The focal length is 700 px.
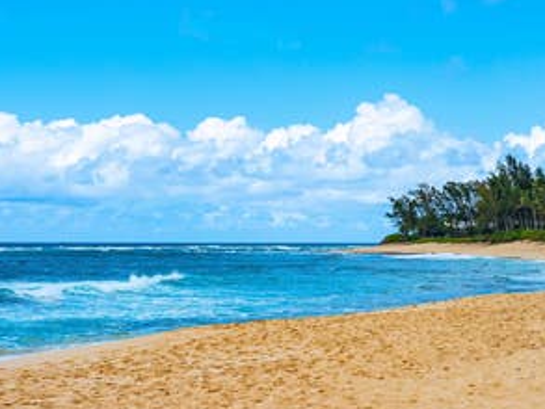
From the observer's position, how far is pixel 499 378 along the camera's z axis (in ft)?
32.7

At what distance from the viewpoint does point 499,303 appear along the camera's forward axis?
20267 mm

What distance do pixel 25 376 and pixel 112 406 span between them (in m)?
3.35

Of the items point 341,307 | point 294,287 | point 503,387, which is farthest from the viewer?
point 294,287

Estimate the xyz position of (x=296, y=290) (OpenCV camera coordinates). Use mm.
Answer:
(1423, 4648, 38353)

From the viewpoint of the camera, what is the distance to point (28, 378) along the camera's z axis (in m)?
12.8

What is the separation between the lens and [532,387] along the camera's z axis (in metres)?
9.15

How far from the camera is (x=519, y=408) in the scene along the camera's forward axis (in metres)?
8.22

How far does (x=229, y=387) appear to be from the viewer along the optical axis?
11051 mm

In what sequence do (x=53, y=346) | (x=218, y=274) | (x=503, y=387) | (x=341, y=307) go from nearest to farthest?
(x=503, y=387) < (x=53, y=346) < (x=341, y=307) < (x=218, y=274)

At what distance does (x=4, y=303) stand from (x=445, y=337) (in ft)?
75.0

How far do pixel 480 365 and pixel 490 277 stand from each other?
3369 cm

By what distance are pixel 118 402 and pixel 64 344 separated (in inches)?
375

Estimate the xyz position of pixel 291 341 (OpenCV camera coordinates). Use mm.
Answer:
(449, 2910, 15250)

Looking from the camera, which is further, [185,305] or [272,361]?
[185,305]

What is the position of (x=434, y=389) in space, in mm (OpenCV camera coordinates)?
(2279, 2585, 9728)

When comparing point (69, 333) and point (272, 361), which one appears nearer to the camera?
point (272, 361)

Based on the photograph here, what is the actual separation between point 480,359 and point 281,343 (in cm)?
478

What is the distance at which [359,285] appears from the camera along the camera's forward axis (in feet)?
137

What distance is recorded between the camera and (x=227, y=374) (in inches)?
474

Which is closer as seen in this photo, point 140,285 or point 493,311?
point 493,311

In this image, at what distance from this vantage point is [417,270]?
57.3 m

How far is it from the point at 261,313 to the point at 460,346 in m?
14.2
